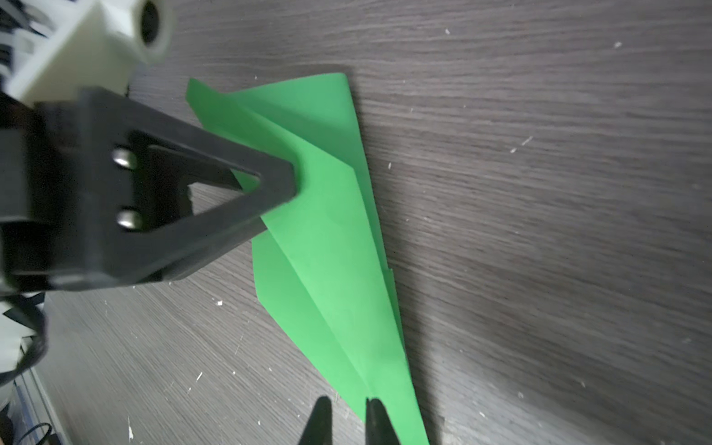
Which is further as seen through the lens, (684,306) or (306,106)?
(306,106)

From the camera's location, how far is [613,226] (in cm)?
10.8

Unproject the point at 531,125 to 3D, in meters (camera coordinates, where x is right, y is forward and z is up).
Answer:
(0.070, 0.125, 0.036)

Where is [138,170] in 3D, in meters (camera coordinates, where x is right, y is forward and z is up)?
(-0.084, 0.118, 0.019)

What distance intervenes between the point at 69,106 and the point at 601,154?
0.190 m

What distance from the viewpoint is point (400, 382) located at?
0.441ft

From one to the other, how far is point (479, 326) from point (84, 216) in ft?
0.496

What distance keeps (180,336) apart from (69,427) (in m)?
0.275

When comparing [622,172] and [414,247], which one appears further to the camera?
[414,247]

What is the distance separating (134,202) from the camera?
0.369 feet

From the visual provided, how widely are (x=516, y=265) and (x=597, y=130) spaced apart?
0.175ft

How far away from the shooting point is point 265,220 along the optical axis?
0.480 feet

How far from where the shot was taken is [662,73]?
0.106 meters

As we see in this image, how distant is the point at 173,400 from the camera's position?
0.786 feet

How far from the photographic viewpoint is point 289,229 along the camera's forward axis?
0.144 metres

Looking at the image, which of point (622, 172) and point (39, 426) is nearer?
point (622, 172)

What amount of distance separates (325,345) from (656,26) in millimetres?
181

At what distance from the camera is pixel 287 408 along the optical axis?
0.176 m

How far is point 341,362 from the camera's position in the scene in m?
0.157

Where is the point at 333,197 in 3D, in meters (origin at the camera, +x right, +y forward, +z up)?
(-0.011, 0.141, 0.010)

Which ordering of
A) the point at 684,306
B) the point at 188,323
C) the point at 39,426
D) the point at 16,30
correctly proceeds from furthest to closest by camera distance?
the point at 39,426, the point at 188,323, the point at 16,30, the point at 684,306

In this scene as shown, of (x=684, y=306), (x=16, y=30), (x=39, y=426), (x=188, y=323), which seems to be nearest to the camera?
(x=684, y=306)

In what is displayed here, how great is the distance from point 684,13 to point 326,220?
0.463 feet
